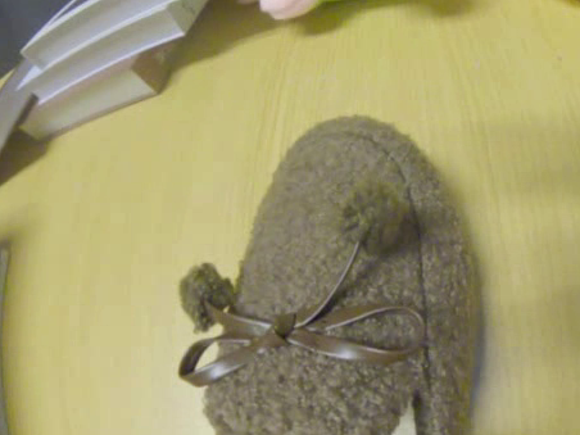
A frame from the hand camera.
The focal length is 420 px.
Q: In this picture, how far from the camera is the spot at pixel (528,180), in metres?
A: It's about 0.186 metres away.
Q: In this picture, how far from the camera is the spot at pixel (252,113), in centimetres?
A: It's about 27.2 centimetres away.
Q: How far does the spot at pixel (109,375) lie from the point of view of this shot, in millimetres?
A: About 213 millimetres from the camera.
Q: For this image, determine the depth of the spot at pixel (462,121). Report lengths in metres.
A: 0.216 metres.
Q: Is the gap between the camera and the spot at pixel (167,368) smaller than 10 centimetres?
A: No.
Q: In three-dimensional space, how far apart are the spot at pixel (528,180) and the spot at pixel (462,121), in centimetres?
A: Roughly 5.5 centimetres in a straight line.
